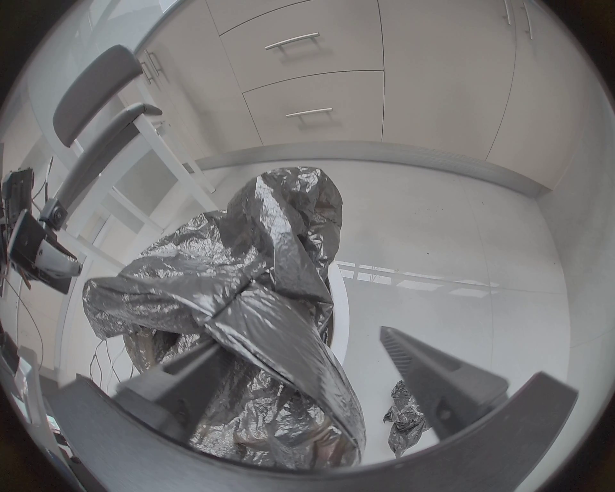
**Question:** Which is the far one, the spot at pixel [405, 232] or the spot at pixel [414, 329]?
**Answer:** The spot at pixel [405, 232].

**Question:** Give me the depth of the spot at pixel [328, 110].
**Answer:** Around 412 mm.

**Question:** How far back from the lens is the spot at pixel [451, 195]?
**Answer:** Around 434 mm.

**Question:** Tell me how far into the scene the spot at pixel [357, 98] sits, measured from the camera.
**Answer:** Around 369 mm.

